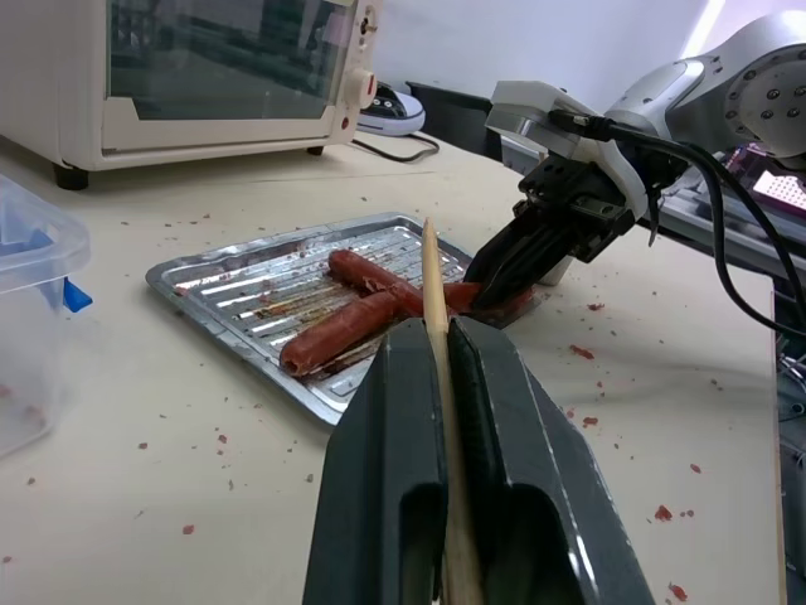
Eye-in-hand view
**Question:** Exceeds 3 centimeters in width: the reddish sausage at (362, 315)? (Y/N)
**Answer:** N

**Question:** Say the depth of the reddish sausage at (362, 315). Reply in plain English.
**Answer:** Its depth is about 25.8 centimeters.

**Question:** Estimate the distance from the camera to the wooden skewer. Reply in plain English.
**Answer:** Roughly 6.5 centimeters from the viewpoint.

